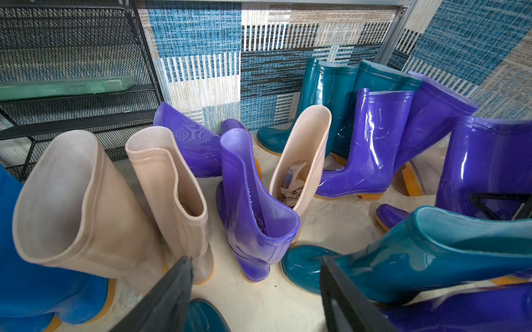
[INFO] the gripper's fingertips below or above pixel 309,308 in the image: above
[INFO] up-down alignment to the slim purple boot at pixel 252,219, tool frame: down: 4 centimeters
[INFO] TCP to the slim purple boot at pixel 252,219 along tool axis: 8 centimeters
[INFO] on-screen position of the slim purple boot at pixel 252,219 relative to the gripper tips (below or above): above
